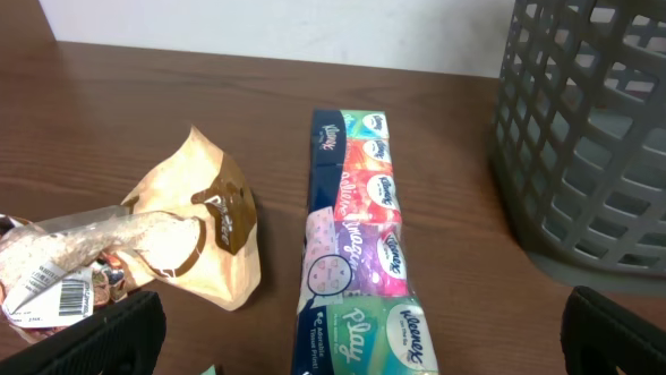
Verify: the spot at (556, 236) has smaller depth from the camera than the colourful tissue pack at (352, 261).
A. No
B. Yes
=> A
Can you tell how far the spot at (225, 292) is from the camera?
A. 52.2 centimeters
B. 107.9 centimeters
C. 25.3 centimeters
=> C
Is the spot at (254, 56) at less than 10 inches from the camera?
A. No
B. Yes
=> A
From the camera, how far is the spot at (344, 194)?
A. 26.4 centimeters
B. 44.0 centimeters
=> A
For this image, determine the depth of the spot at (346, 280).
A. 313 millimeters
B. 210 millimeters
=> B
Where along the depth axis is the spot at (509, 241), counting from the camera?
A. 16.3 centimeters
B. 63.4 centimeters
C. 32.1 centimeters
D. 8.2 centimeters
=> C
